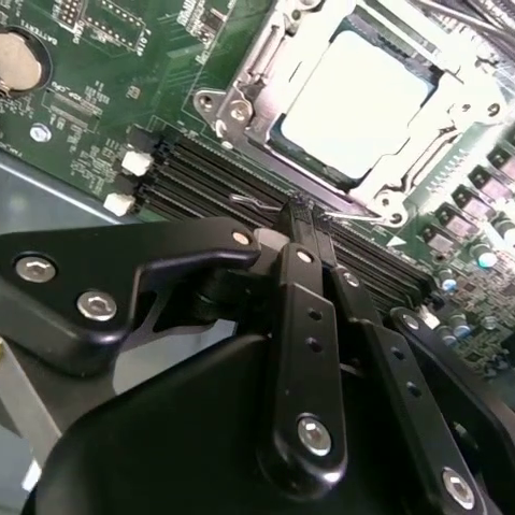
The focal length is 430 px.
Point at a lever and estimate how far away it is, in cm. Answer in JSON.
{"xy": [361, 220], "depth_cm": 19.0}
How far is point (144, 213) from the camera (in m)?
0.19
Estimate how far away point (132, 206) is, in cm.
17.4
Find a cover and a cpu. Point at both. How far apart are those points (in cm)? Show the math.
Cover: at (254, 70), depth ~ 15.1 cm
Cpu: at (356, 102), depth ~ 15.4 cm
Gap in the image plane ~ 3.8 cm
Depth gap = 15.4 - 15.1 = 0.3 cm
Distance = sqrt(gap in the image plane**2 + depth gap**2) = sqrt(3.8**2 + 0.3**2) = 3.8 cm
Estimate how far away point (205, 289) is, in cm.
10.6
